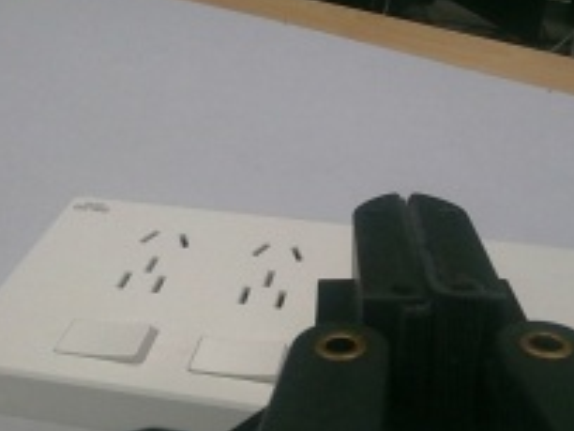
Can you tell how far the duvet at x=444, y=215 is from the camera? no duvet in view
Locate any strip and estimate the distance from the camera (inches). x=161, y=302, 8.4 inches
